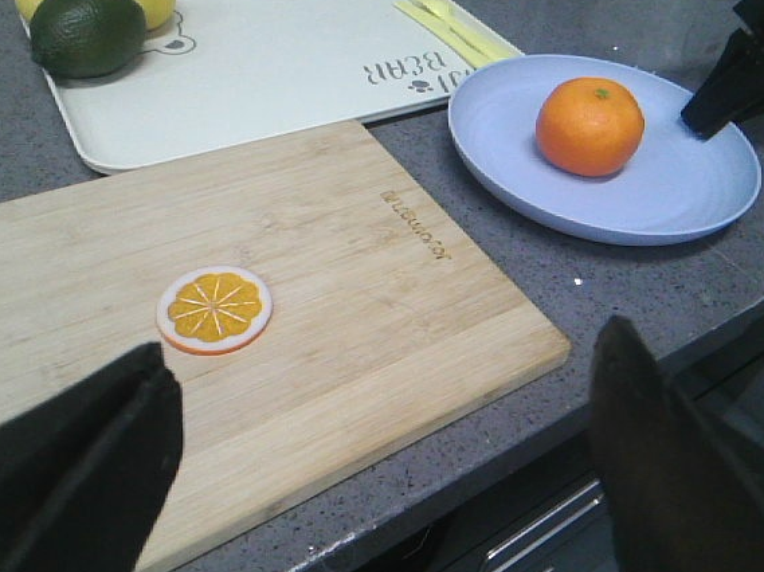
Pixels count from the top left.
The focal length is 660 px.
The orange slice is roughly 2 in across.
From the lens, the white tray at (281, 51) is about 22 in away.
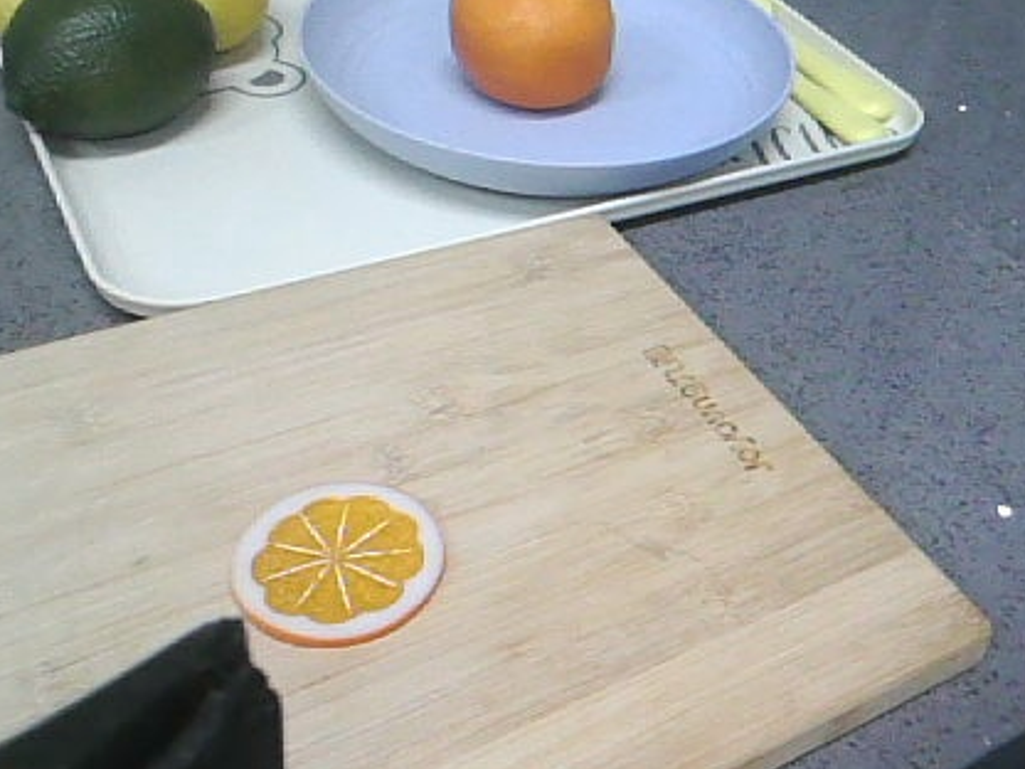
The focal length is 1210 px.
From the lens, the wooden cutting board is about 14 in away.
